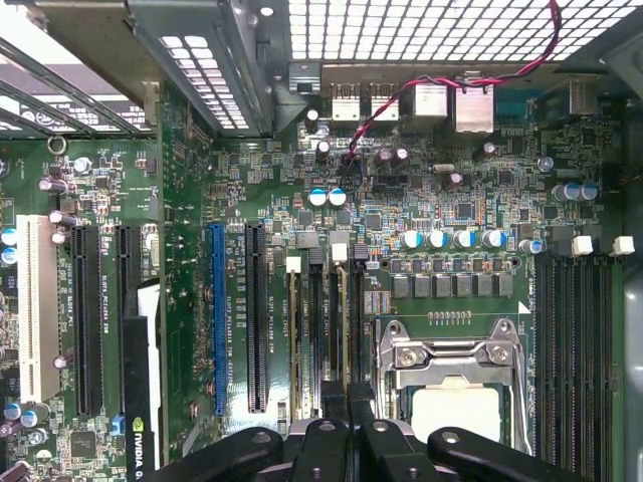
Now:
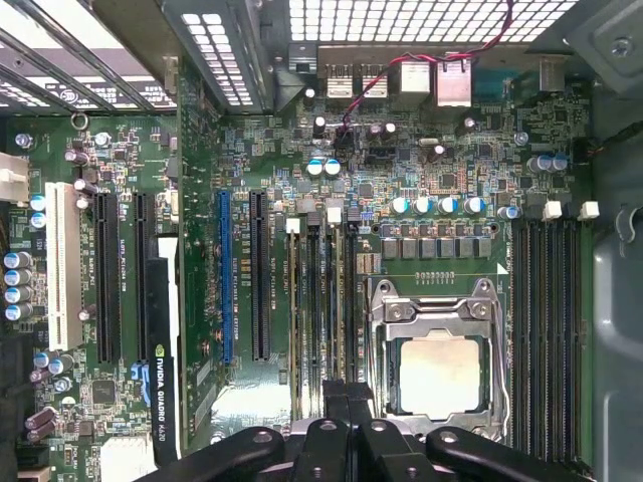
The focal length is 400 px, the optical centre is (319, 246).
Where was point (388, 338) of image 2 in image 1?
[398, 386]
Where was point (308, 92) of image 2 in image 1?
[311, 114]
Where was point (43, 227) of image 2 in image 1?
[15, 264]
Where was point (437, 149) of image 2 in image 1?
[454, 177]
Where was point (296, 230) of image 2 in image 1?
[297, 269]
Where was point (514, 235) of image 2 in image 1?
[538, 271]
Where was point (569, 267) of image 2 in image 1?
[597, 306]
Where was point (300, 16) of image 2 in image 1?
[303, 33]
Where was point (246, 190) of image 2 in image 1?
[241, 221]
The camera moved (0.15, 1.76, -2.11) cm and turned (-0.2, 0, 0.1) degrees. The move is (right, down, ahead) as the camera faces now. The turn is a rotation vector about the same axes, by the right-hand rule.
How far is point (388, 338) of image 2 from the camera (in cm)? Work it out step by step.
Match in image 1: (398, 386)
Lens distortion: small
Corrected for the turn = (398, 386) rotated by (0.2, 0, -0.1) degrees = (398, 384)
Shift in y = 384 - 338 = 46 px
Pixels from centre = 384 - 246 = 138 px
Depth = (focal length × move down - pixels from centre × move ahead) / shift = (400 × 1.76 - 138 × (-2.11)) / 46 = (704 - (-291.18)) / 46 = 995.18 / 46 = 21.6 cm
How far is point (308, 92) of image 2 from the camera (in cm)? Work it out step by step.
Match in image 1: (311, 114)
Lens distortion: small
Corrected for the turn = (311, 114) rotated by (0.2, 0, -0.1) degrees = (311, 112)
Shift in y = 112 - 92 = 20 px
Pixels from centre = 112 - 246 = -134 px
Depth = (focal length × move down - pixels from centre × move ahead) / shift = (400 × 1.76 - (-134) × (-2.11)) / 20 = (704 - 282.74) / 20 = 421.26 / 20 = 21.1 cm
